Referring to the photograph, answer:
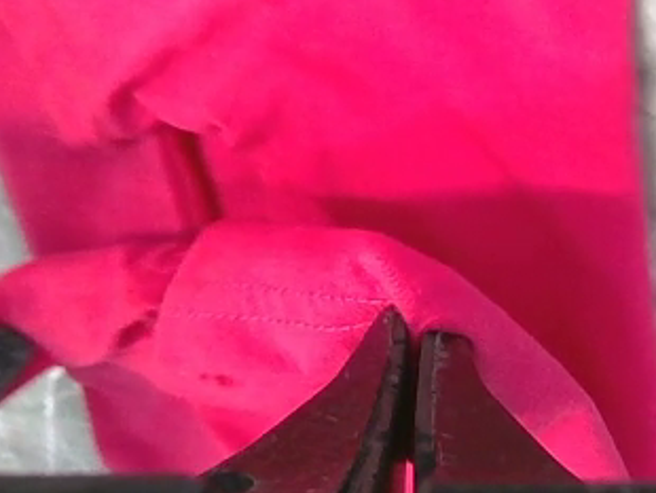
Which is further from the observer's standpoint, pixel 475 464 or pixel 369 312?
pixel 369 312

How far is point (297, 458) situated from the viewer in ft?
0.276

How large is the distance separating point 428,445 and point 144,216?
18.6cm

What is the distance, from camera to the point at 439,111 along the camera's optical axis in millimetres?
192

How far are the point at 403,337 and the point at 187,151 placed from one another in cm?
13.0

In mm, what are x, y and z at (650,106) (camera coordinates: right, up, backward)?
(69, 30, -170)

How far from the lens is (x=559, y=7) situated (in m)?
0.168

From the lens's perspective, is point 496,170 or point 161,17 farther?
point 161,17

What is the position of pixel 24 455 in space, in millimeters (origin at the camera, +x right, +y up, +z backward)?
(-138, -96, -408)

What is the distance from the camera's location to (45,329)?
260 mm

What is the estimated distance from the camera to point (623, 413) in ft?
0.638

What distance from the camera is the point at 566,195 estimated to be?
18.2 cm

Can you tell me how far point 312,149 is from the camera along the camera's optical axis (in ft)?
0.705

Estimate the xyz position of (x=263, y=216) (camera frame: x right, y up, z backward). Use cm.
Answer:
(-1.7, 0.8, -23.3)

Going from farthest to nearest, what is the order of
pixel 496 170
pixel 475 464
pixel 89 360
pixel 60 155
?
1. pixel 60 155
2. pixel 89 360
3. pixel 496 170
4. pixel 475 464

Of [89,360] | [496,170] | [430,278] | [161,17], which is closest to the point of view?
[430,278]

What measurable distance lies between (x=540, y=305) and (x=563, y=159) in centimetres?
3.7

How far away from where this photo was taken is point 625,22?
162mm

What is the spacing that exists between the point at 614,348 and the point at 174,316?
0.103 metres

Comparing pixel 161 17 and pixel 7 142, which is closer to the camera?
pixel 161 17

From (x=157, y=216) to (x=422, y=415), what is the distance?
17.1 cm

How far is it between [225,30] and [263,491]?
0.526 feet

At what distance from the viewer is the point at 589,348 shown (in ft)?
0.632
